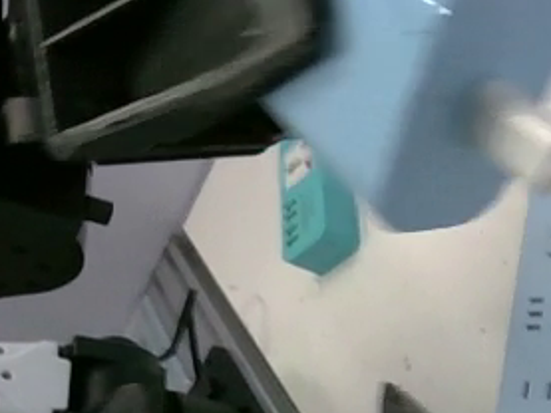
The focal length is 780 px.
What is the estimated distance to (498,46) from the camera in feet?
0.37

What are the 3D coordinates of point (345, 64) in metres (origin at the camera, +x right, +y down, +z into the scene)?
(0.011, -0.022, 0.124)

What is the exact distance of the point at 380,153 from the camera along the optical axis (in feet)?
0.39

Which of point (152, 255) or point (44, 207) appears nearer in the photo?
point (44, 207)

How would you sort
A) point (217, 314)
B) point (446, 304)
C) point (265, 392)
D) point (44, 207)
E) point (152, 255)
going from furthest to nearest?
1. point (152, 255)
2. point (217, 314)
3. point (265, 392)
4. point (446, 304)
5. point (44, 207)

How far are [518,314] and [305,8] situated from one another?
269mm

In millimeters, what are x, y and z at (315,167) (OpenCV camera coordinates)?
(28, -26, 553)

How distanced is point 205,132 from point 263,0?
65 mm

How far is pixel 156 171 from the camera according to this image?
2.555ft

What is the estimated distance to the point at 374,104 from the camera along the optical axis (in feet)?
0.39

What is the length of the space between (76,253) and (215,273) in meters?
0.39

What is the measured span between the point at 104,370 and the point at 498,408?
0.25 metres

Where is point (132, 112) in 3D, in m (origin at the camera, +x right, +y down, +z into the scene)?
(-0.029, -0.019, 0.162)

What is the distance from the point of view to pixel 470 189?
0.13 metres

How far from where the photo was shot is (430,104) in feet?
0.37

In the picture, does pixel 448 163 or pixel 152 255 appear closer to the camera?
pixel 448 163

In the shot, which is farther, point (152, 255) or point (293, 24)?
point (152, 255)

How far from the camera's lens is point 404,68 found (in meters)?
0.11

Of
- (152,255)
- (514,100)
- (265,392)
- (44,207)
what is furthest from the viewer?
(152,255)

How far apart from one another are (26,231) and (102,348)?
0.693 feet

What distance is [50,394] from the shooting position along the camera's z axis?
461mm

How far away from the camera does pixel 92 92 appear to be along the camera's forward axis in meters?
0.18

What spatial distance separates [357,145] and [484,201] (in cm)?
2.4
